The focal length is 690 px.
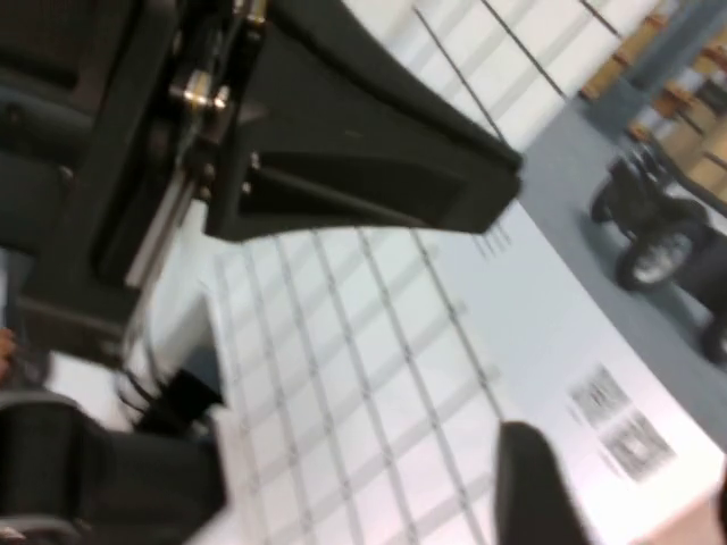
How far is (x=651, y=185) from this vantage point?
0.33 metres

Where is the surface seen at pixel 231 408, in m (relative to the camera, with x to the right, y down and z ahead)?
(-0.105, 0.097, 0.555)

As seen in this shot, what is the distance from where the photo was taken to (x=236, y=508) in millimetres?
502

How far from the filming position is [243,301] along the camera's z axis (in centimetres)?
59.7

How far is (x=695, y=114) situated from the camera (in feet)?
1.06

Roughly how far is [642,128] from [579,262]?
0.240ft

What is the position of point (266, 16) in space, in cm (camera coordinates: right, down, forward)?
(-2.2, -6.2, 15.9)

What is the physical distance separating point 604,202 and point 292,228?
20.8cm

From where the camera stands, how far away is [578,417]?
0.32 metres

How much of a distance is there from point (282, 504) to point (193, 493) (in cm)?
7.6

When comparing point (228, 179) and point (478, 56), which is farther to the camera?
point (478, 56)

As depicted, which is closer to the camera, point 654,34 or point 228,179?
point 228,179

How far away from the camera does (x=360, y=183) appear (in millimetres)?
186

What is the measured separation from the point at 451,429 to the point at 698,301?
0.15 meters

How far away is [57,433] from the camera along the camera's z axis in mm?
461

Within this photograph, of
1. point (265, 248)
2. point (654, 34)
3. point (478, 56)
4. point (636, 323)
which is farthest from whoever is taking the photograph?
point (265, 248)

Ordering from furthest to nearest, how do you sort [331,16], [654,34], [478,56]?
[478,56]
[654,34]
[331,16]

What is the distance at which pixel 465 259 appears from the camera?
0.41 metres

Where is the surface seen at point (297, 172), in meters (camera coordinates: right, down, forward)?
(-0.017, -0.030, 0.179)

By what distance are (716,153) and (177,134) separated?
0.824 ft

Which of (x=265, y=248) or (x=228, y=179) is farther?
(x=265, y=248)

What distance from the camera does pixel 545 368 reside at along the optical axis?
342mm

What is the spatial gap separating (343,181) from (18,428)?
364mm
